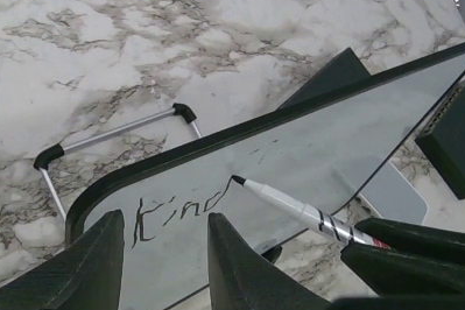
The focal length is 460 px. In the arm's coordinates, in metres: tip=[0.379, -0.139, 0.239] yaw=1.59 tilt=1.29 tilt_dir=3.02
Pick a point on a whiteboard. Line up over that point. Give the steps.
Whiteboard: pixel (296, 148)
Where the gripper would land: (46, 293)
Error right in the picture ≈ 0.089 m
Error up in the picture ≈ 0.057 m
Picture right, in the arm's axes = (cos(yaw), sin(yaw)) = (cos(1.59), sin(1.59)) = (-0.019, 1.000)
Picture up, in the arm's axes = (-sin(yaw), cos(yaw)) = (-1.000, -0.019)
Move = error right × picture right + error up × picture up = 0.089 × (-0.019, 1.000) + 0.057 × (-1.000, -0.019) = (-0.059, 0.088) m
Target = tip + move = (0.379, -0.139) + (-0.059, 0.088) = (0.320, -0.051) m
Distance to move = √((-0.059)² + 0.088²) = 0.106 m
Lined up before the move (within 0.02 m)? 0.106 ≥ 0.02, so no
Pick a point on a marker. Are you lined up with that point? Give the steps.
Marker: pixel (317, 220)
Where the gripper would land: (46, 293)
Error right in the picture ≈ 0.083 m
Error up in the picture ≈ 0.014 m
Picture right, in the arm's axes = (cos(yaw), sin(yaw)) = (cos(1.59), sin(1.59)) = (-0.019, 1.000)
Picture up, in the arm's axes = (-sin(yaw), cos(yaw)) = (-1.000, -0.019)
Move = error right × picture right + error up × picture up = 0.083 × (-0.019, 1.000) + 0.014 × (-1.000, -0.019) = (-0.016, 0.083) m
Target = tip + move = (0.379, -0.139) + (-0.016, 0.083) = (0.363, -0.056) m
Distance to move = √((-0.016)² + 0.083²) = 0.085 m
Lined up (within 0.02 m)? 0.085 ≥ 0.02, so no
